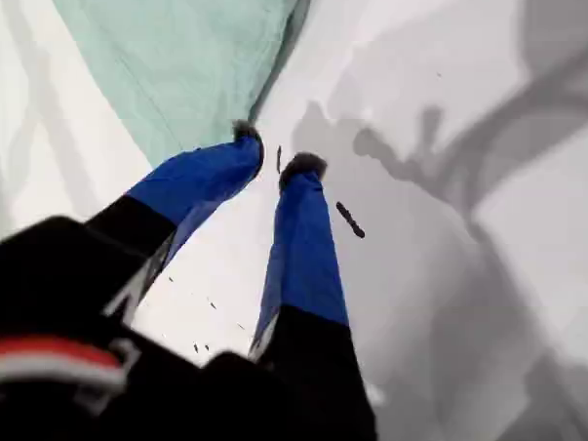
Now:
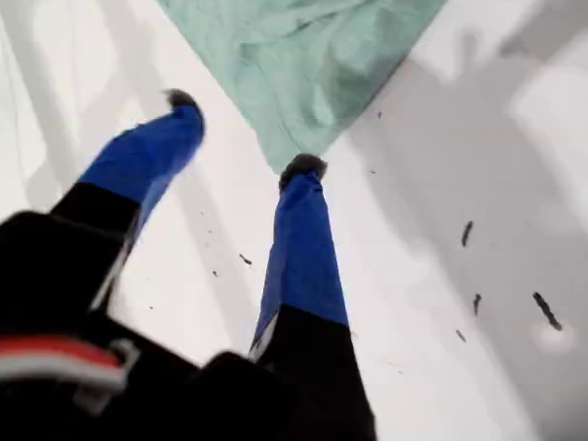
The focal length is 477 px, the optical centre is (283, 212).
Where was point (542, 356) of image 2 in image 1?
[361, 274]
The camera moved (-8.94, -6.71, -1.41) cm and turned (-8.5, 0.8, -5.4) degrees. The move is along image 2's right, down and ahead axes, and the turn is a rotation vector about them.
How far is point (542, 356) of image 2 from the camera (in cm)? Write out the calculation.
Same point in image 1: (361, 274)
Lens distortion: small
Without the rotation = (361, 274) rotated by (8.5, -0.8, 5.4) degrees = (351, 210)
Disparity in x = 351 − 542 = -191 px
Pixels from centre = 351 − 283 = 68 px
Depth = (focal length × move right − pixels from centre × move ahead) / disparity = (477 × (-8.94) − 68 × (-1.41)) / (-191) = (-4264.38 − (-95.88)) / (-191) = -4168.5 / (-191) = 21.8 cm
